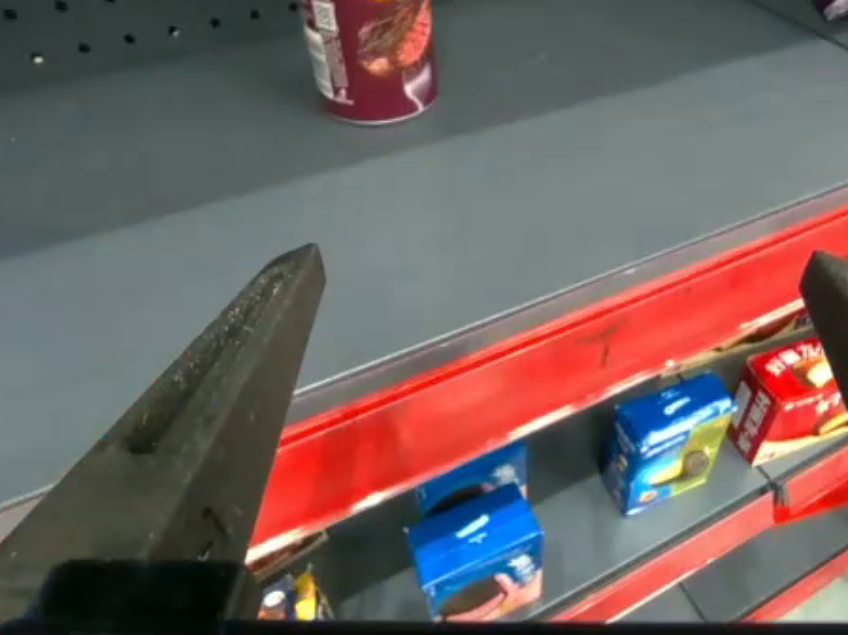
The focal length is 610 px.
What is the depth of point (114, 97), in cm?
33.0
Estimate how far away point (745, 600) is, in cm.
84.4
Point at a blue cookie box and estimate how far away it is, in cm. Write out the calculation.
Location: (473, 543)
Endpoints: (417, 570), (537, 526)
Apparent size = √((537 − 417)² + (570 − 526)²) = 128 px
Real size ≈ 8.7 cm
Depth = focal length × real size / apparent size = 610 × 8.7 / 128 = 41.5 cm
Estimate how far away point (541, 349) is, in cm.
22.6
